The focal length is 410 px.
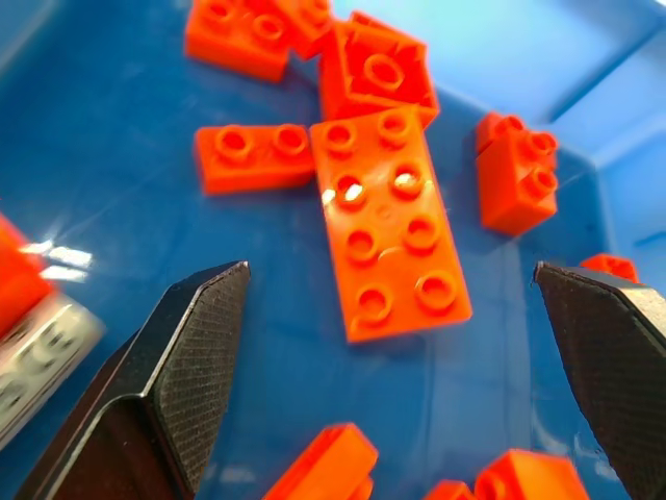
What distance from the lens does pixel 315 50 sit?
132 millimetres

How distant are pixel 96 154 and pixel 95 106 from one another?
1.5cm

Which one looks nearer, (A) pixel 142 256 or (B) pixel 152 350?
(B) pixel 152 350

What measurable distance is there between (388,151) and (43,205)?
9.0cm

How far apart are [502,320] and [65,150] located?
0.141 meters

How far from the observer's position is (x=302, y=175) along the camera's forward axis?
12.1 centimetres

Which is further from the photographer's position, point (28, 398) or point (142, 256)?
point (142, 256)

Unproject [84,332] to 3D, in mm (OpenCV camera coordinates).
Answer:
(-49, 17, 82)

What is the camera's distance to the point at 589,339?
0.252 ft

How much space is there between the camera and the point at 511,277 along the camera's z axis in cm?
14.8

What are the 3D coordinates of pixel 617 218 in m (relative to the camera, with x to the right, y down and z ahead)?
(0.122, -0.013, 0.172)

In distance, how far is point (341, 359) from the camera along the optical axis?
0.113m

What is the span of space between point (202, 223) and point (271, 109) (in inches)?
1.86

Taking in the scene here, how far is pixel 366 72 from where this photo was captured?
0.124 meters

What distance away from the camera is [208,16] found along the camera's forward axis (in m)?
0.122

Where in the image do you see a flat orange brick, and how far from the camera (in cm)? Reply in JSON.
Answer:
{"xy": [390, 223], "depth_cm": 10.9}

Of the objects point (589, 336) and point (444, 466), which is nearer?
point (589, 336)

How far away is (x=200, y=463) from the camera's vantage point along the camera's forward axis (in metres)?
0.066
